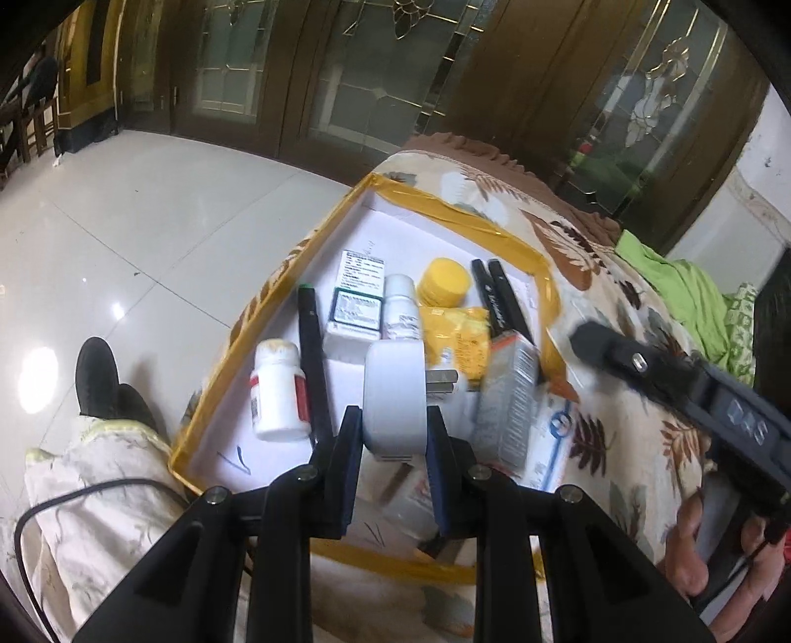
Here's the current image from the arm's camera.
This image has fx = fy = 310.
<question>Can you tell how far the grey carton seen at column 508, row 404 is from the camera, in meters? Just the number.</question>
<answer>0.174</answer>
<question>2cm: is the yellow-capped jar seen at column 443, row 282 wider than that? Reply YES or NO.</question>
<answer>YES</answer>
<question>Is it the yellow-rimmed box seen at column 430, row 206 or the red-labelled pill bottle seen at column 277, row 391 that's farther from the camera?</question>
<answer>yellow-rimmed box</answer>
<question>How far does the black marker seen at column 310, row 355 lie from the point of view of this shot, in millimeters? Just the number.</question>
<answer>195</answer>
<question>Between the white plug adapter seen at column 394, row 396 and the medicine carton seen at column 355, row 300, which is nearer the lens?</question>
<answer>white plug adapter</answer>
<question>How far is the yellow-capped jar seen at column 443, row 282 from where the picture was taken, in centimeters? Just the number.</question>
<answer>24.4</answer>
